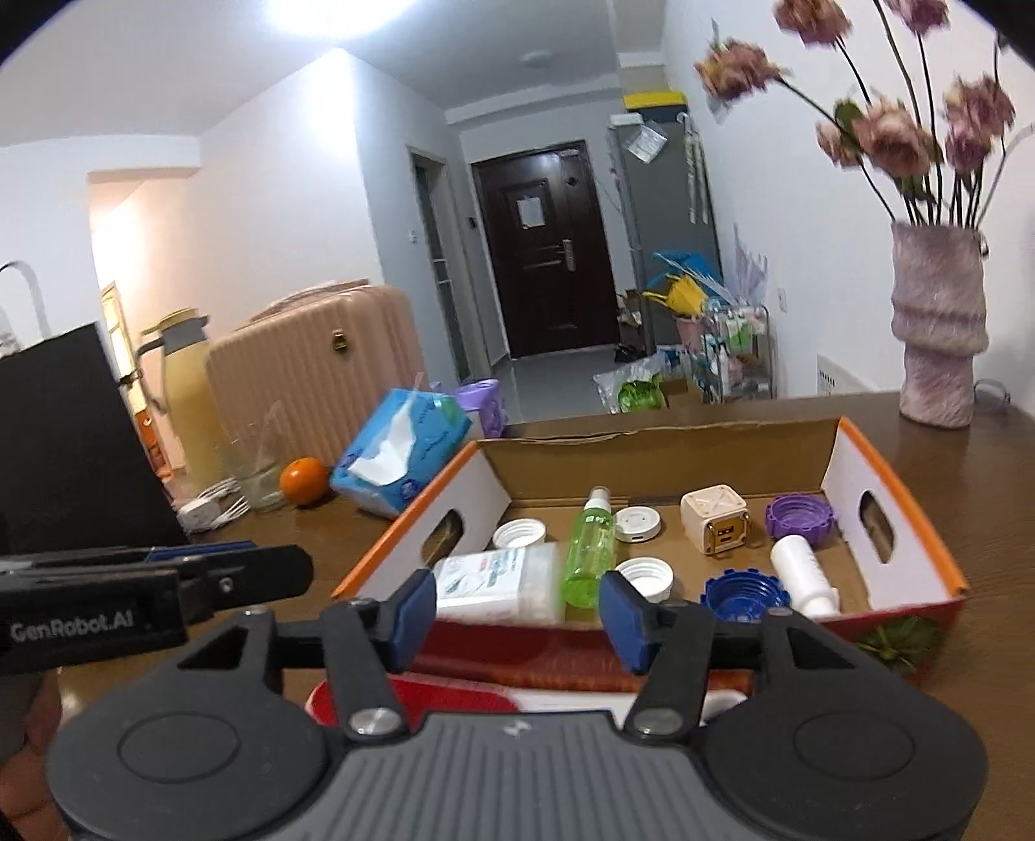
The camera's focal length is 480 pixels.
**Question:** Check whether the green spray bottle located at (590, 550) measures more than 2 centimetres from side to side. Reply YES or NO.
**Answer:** YES

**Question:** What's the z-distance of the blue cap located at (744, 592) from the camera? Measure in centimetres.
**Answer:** about 27.0 centimetres

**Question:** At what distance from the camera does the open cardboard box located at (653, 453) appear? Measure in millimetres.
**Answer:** about 393 millimetres

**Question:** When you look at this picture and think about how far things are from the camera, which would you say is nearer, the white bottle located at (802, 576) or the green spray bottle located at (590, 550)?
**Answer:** the white bottle

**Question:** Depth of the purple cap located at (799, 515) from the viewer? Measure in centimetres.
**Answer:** about 30.8 centimetres

